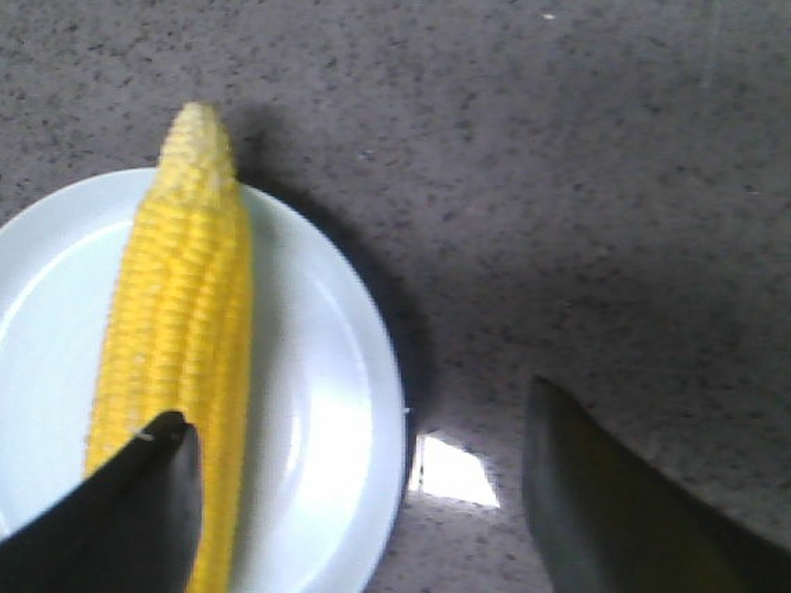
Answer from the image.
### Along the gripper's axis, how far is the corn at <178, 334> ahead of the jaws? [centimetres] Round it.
8

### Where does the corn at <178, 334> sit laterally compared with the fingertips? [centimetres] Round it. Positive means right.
-5

